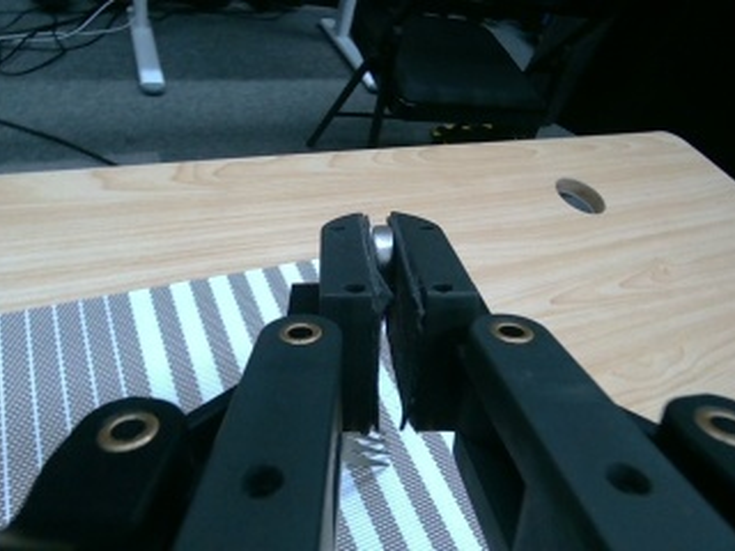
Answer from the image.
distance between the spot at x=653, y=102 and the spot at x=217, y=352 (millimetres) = 1418
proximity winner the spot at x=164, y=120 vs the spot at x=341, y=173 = spot at x=341, y=173
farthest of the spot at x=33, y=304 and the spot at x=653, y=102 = spot at x=653, y=102
